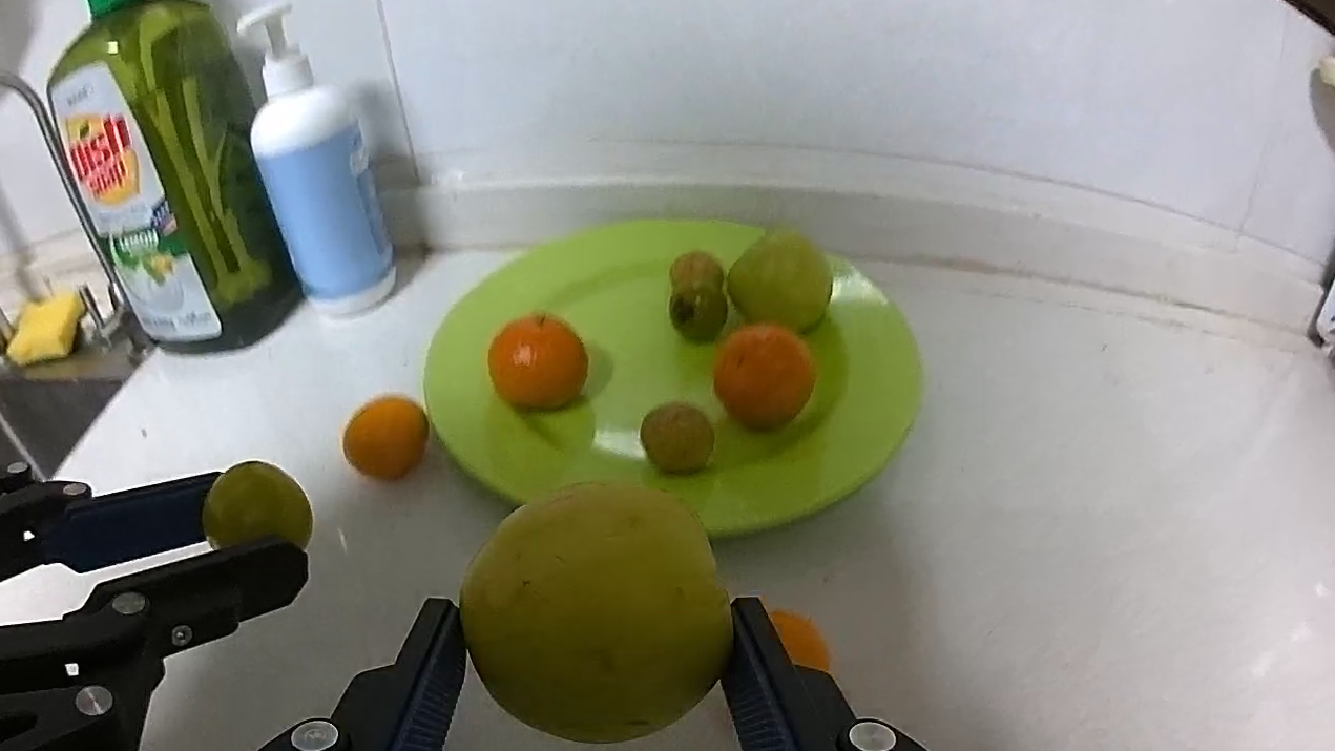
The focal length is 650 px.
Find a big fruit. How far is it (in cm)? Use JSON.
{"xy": [596, 618], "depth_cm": 9.8}
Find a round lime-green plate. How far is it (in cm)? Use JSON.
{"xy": [602, 282], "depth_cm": 33.9}
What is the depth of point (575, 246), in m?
0.350
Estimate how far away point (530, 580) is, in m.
0.102
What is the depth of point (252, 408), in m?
0.311
